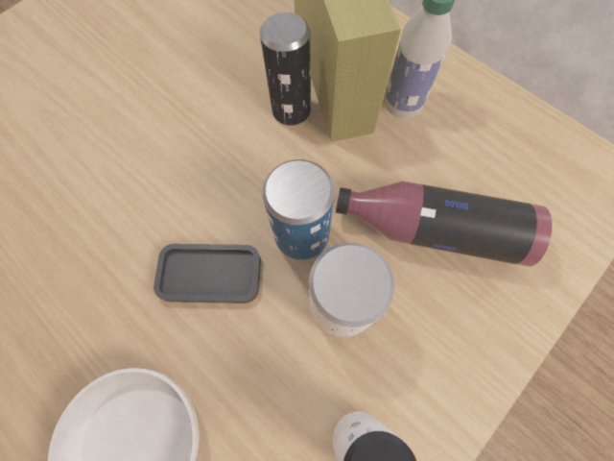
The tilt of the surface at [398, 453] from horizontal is 1°.
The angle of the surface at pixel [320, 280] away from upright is 90°.
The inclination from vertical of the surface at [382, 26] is 90°.
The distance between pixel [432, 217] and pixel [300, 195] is 146 millimetres.
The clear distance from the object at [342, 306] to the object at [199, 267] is 59 millimetres.
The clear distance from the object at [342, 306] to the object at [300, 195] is 24 millimetres.
